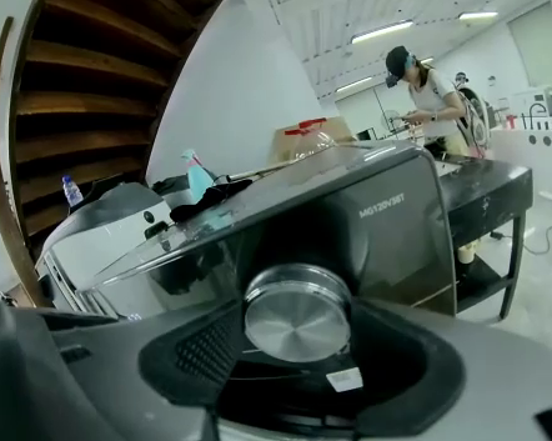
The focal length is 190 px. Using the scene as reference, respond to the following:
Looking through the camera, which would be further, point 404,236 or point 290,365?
point 290,365

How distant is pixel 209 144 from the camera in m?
1.53

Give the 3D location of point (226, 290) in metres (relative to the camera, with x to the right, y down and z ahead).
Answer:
(-0.032, 0.045, 0.120)

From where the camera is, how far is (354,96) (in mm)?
5012

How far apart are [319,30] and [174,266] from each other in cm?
362.8

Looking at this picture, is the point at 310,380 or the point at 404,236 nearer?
the point at 404,236

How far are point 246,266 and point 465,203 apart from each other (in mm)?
629

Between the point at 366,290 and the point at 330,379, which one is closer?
the point at 366,290

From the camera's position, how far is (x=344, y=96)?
506.0 cm

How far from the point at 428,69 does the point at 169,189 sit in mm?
1800

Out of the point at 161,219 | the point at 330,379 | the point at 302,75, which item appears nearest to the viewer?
the point at 330,379

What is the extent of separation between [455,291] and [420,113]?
4.532 ft

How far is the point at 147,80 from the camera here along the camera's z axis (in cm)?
110.8

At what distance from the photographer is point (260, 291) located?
0.10m

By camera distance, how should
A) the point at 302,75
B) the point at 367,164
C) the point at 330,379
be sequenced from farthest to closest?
the point at 302,75
the point at 330,379
the point at 367,164

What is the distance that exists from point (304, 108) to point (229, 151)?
74.8cm

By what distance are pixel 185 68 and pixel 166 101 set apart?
13.31 inches

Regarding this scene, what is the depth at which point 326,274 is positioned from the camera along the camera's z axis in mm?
99

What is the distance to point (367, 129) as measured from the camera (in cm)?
539.5

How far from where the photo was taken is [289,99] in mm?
1374

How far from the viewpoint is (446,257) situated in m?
0.09

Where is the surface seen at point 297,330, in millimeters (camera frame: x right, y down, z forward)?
(12, 67, 107)

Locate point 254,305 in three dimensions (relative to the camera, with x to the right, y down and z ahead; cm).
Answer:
(-1.2, 4.6, 9.9)
